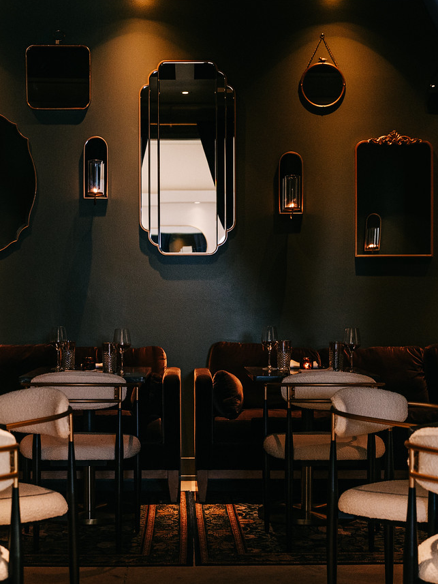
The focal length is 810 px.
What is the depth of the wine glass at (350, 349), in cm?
546.5
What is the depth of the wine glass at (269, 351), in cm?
542.6
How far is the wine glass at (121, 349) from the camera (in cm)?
550.8
